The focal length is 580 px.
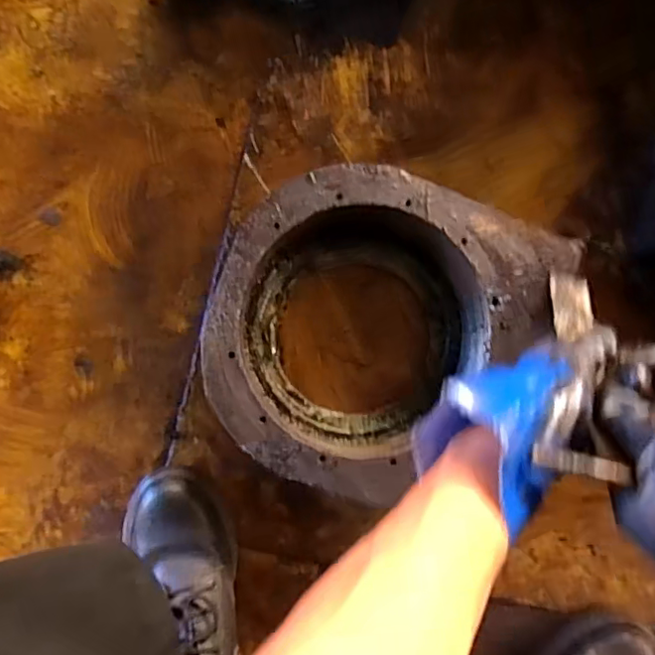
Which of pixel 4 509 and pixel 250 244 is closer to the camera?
pixel 250 244

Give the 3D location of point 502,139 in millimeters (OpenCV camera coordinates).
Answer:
(199, -214, 659)

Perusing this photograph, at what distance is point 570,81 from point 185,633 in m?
0.702

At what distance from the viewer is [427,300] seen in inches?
24.76

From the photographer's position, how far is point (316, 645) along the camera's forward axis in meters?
0.280

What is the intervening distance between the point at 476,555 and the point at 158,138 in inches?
20.64

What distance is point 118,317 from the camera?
2.036 feet

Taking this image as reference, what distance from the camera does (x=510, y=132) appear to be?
2.165 feet

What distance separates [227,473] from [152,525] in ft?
0.293

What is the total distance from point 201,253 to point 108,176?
13.4 centimetres

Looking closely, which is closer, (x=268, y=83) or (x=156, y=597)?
(x=156, y=597)

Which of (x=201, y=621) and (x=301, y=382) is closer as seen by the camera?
(x=201, y=621)

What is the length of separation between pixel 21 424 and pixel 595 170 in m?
0.685

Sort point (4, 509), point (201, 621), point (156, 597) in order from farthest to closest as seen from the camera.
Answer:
point (4, 509)
point (201, 621)
point (156, 597)

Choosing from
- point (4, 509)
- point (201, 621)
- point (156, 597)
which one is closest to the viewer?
point (156, 597)

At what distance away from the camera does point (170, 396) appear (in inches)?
24.40

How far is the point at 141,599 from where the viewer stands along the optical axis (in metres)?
0.448

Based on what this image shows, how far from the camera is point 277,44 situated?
25.32 inches

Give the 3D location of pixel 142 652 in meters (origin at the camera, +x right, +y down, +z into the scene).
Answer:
(-0.132, 0.231, 0.412)

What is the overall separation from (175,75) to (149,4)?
0.083 m

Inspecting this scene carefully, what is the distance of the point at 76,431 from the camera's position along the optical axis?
61.4 cm

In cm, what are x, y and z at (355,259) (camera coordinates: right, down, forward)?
(3.1, -7.4, 63.0)

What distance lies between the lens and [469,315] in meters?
0.576
